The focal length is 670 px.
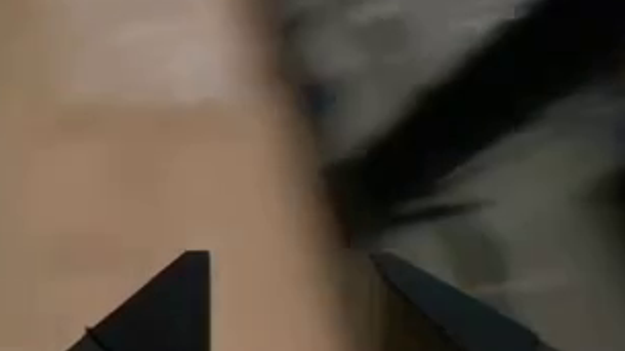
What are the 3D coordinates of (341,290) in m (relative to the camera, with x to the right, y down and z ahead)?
(0.019, 0.084, 0.497)

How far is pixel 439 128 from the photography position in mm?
1077

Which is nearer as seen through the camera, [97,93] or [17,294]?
[17,294]

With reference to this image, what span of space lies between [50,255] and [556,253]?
1696 mm

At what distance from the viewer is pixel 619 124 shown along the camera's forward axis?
91.14 inches

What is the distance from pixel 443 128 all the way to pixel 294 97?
0.552 metres

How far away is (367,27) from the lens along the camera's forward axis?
6.486 ft

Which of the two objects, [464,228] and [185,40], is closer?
[185,40]

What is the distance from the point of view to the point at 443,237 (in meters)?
1.718

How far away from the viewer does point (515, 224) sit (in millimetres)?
1863

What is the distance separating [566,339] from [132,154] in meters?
1.558

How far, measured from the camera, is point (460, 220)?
177.2 cm

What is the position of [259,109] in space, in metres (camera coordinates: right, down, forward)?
(-0.045, -0.053, 0.539)

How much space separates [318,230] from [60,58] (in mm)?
232

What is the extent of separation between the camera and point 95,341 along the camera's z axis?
0.228ft

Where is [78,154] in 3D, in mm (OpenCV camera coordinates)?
(-160, -14, 440)

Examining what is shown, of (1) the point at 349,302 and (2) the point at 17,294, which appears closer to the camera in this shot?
(2) the point at 17,294

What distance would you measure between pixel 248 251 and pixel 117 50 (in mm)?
184

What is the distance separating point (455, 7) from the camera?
7.367ft

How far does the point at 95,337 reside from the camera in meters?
0.071

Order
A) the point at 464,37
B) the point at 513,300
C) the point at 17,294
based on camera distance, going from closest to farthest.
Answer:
1. the point at 17,294
2. the point at 513,300
3. the point at 464,37

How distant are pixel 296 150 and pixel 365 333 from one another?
0.494 feet

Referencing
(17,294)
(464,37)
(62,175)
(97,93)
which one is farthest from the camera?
(464,37)
